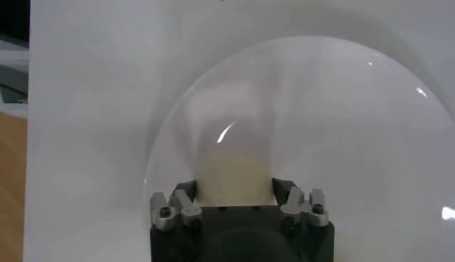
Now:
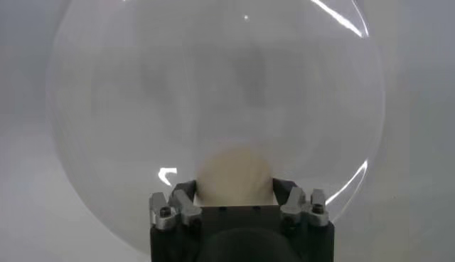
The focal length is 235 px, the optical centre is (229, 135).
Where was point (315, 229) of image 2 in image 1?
on the gripper
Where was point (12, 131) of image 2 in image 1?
[101, 201]
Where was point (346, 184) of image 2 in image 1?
out of view
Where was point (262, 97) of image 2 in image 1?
[339, 197]
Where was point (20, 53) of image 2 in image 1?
[119, 130]
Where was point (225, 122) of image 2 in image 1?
hidden
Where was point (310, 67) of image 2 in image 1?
[389, 172]
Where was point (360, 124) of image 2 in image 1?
[436, 235]
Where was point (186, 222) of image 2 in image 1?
on the gripper
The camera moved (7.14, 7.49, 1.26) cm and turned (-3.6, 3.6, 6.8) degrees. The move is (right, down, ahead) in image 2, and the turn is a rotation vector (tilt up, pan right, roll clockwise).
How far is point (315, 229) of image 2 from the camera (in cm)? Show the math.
Match in image 1: it moves with the camera, so can't triangulate
Estimated depth: about 14.4 cm
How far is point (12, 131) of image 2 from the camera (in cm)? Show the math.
Match in image 1: (101, 201)
Lens distortion: small
With the camera's turn undone = (101, 201) rotated by (3.6, -3.6, -6.8) degrees = (92, 203)
Disparity in x = 92 - 12 = 80 px
Pixels from centre = 92 - 229 = -137 px
Depth = (focal length * move right - pixels from centre * move ahead) / disparity = (235 * 7.14 - (-137) * 1.26) / 80 = (1677.9 - (-172.62)) / 80 = 1850.52 / 80 = 23.1 cm
